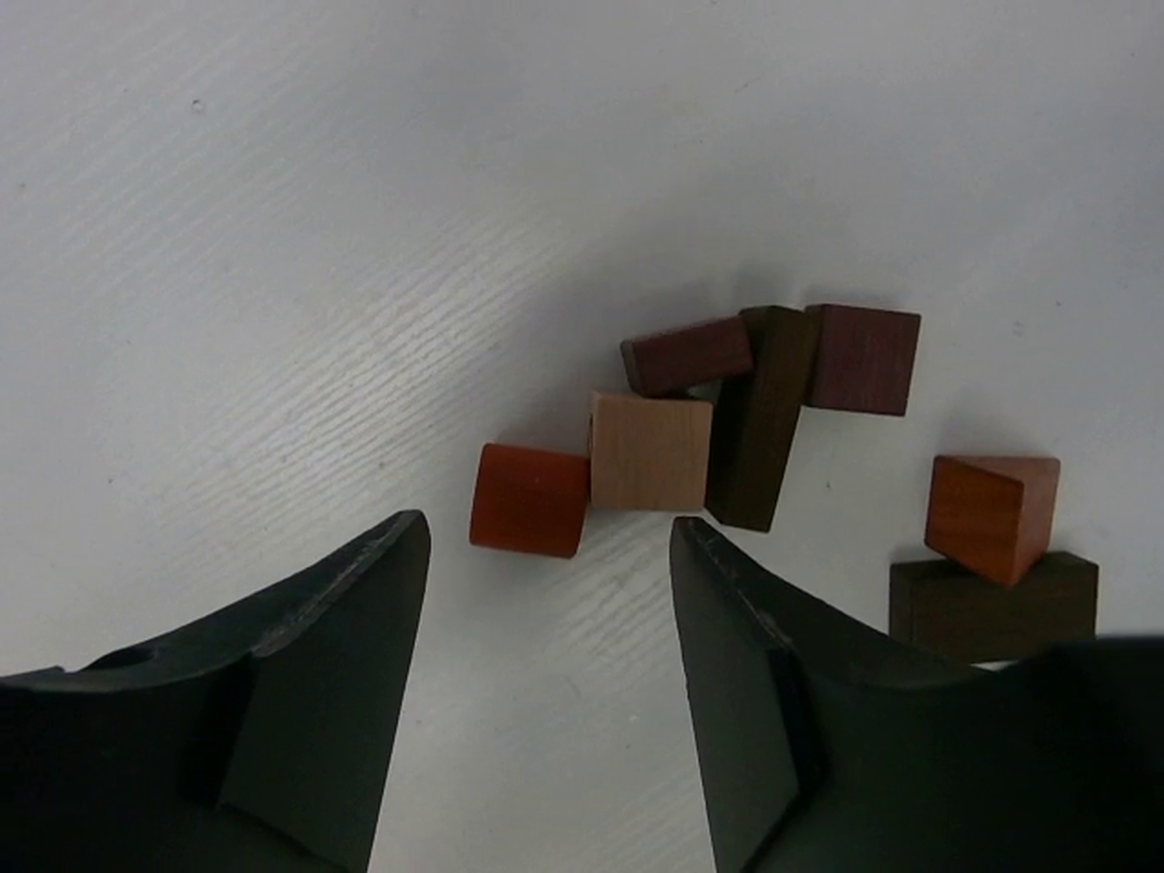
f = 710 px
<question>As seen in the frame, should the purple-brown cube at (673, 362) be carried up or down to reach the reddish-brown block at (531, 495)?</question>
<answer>Down.</answer>
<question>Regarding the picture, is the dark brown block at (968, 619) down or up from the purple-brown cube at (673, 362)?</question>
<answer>Down.</answer>
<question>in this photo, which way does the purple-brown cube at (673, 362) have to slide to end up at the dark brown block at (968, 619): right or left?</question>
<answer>Right.</answer>
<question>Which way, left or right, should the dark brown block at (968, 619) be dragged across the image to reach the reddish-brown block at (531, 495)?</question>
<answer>Left.</answer>
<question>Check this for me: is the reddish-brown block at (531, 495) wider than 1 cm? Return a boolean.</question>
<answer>True</answer>
